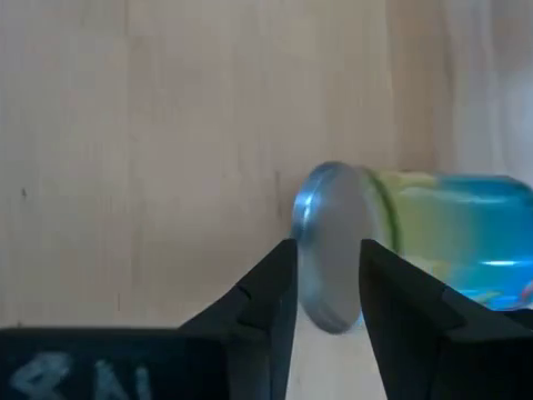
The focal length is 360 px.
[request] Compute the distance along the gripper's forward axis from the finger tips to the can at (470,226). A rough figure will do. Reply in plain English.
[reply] Depth-wise, along the approach, the can at (470,226) lies in front of the fingers by 1 inch.
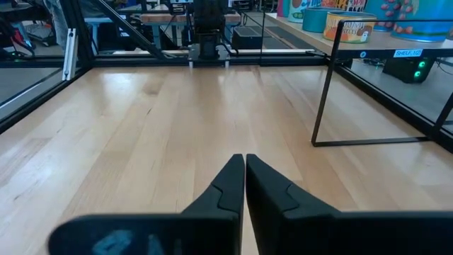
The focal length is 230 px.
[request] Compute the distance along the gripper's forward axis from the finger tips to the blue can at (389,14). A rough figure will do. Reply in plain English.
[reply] Depth-wise, along the approach, the blue can at (389,14) lies in front of the fingers by 13 inches.
